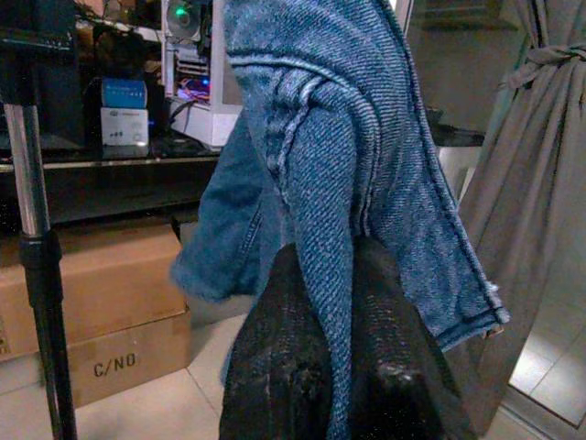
more distant of the spot at pixel (555, 70) / the spot at pixel (56, 364) - the spot at pixel (555, 70)
the spot at pixel (122, 51) depth - 986 mm
lens-to-spot at pixel (227, 105) distance - 944 mm
true distance the spot at pixel (482, 370) to the spot at pixel (122, 51) - 1273 mm
real distance the spot at pixel (524, 338) to the spot at pixel (227, 105) - 944 mm
estimated depth of the spot at pixel (482, 370) - 964 mm
depth at the spot at pixel (352, 136) - 76 mm
measured depth of the spot at pixel (524, 338) - 915 mm
